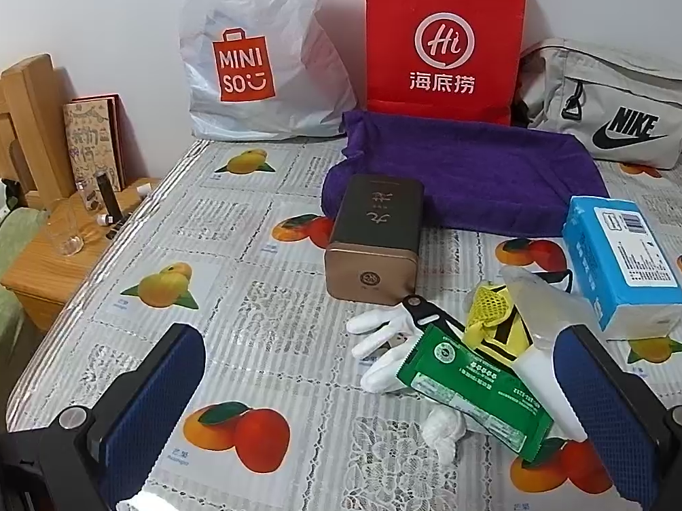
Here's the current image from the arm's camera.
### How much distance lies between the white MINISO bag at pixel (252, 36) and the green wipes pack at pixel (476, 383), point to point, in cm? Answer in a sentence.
distance from the white MINISO bag at pixel (252, 36) to the green wipes pack at pixel (476, 383) is roughly 47 cm

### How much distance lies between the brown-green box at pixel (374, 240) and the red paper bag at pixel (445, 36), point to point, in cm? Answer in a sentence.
distance from the brown-green box at pixel (374, 240) to the red paper bag at pixel (445, 36) is roughly 35 cm

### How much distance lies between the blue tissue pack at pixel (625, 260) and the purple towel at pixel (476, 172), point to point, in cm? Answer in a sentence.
distance from the blue tissue pack at pixel (625, 260) to the purple towel at pixel (476, 172) is roughly 26 cm

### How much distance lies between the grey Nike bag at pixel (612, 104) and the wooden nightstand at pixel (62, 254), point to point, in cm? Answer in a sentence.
distance from the grey Nike bag at pixel (612, 104) to the wooden nightstand at pixel (62, 254) is roughly 101 cm

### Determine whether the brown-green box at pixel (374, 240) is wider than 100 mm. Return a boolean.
false

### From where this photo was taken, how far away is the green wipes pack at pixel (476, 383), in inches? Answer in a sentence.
Seen from the camera, the green wipes pack at pixel (476, 383) lies at a depth of 11 in.

